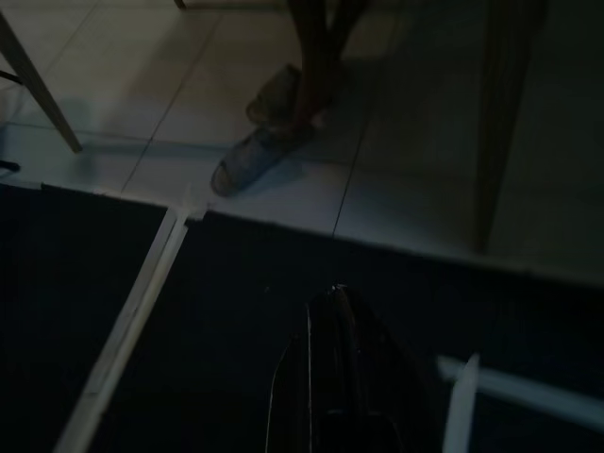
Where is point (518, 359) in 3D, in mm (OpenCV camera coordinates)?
(297, 188, 520)

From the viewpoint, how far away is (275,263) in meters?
0.649

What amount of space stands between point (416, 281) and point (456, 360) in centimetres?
12.6

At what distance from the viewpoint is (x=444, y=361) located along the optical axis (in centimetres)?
53.3

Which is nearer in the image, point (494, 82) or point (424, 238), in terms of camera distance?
point (494, 82)

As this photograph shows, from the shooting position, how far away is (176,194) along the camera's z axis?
0.761m

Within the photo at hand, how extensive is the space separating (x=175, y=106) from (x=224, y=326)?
0.552m

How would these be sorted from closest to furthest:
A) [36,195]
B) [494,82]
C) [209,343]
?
1. [494,82]
2. [209,343]
3. [36,195]

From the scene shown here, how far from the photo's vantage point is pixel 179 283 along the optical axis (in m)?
0.654

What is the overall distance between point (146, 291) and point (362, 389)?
657mm

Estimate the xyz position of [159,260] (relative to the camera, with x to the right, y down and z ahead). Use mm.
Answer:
(-257, 70, 684)

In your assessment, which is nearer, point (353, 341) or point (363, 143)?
point (353, 341)

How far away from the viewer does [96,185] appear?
81.8 centimetres

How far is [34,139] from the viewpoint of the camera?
0.925 metres

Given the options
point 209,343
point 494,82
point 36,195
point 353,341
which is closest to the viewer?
point 353,341

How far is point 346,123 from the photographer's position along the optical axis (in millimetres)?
801

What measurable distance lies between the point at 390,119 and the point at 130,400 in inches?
27.18

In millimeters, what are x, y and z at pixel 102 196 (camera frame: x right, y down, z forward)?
(-421, -54, 794)

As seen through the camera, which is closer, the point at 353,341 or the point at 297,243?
the point at 353,341

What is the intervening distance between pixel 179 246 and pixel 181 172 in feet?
0.594

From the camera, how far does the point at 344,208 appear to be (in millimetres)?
695

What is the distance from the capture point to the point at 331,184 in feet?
2.388

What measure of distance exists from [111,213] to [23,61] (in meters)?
0.333
